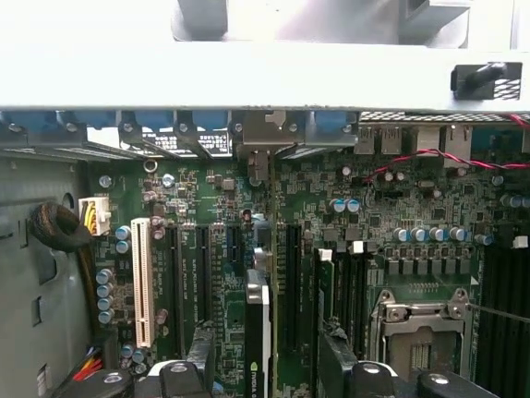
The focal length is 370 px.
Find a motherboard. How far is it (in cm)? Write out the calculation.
Position in the image: (367, 255)
Edges: (100, 312), (484, 261)
Size in pixels = √((484 − 100)² + (312 − 261)²) = 387 px
Real size ≈ 27.4 cm
Distance from the camera = focal length × real size / size in pixels = 370 × 27.4 / 387 = 26.2 cm
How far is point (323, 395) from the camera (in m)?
0.260
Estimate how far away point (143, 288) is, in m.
0.239
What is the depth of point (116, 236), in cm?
24.4
